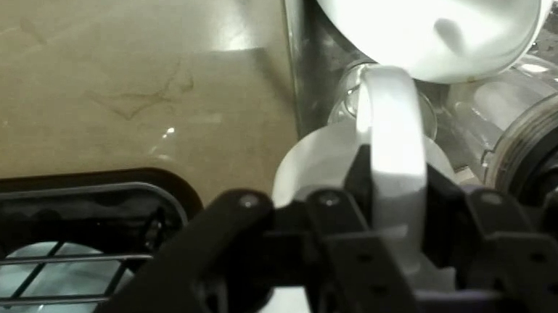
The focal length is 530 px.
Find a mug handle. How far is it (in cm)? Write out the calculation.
Location: (388, 98)
Edges: (371, 170), (426, 165)
Size in pixels = sqrt((426 - 371)^2 + (170 - 165)^2) = 55 px
Real size: about 1.5 cm
Depth = focal length * real size / size in pixels = 530 * 1.5 / 55 = 14.5 cm
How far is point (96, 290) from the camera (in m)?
0.22
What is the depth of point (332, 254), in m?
0.10
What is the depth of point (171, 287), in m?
0.09
